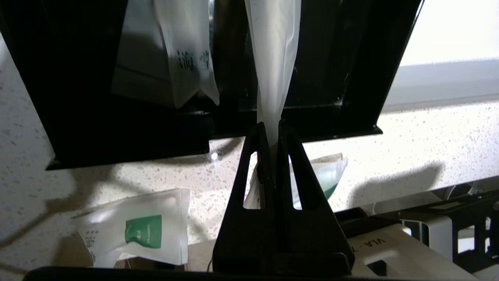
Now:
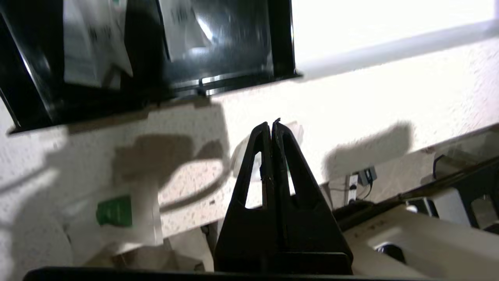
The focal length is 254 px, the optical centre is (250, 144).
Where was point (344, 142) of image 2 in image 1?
[378, 176]
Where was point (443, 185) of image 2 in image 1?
[438, 212]
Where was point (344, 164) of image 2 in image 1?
[370, 195]
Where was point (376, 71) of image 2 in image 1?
[434, 114]
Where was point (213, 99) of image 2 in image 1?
hidden
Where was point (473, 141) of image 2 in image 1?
hidden
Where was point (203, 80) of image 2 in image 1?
hidden
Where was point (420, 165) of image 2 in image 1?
hidden
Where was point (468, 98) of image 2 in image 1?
out of view
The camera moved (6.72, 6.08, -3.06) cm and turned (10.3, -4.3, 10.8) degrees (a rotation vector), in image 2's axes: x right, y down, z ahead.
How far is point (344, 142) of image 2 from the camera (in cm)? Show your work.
Same point in image 1: (378, 176)
Lens distortion: small
Without the rotation = (378, 176) rotated by (-10.3, 4.3, -10.8) degrees = (416, 197)
Shift in x = 416 − 344 = 72 px
Pixels from centre = 416 − 250 = 166 px
Depth = (focal length × move right − pixels from centre × move ahead) ÷ shift = (254 × 6.72 − 166 × (-3.06)) ÷ 72 = (1706.88 − (-507.96)) ÷ 72 = 2214.84 ÷ 72 = 30.8 cm
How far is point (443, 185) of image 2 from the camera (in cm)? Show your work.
Same point in image 1: (438, 212)
Lens distortion: small
Without the rotation = (438, 212) rotated by (-10.3, 4.3, -10.8) degrees = (497, 226)
Shift in x = 497 − 443 = 54 px
Pixels from centre = 497 − 250 = 247 px
Depth = (focal length × move right − pixels from centre × move ahead) ÷ shift = (254 × 6.72 − 247 × (-3.06)) ÷ 54 = (1706.88 − (-755.82)) ÷ 54 = 2462.7 ÷ 54 = 45.6 cm
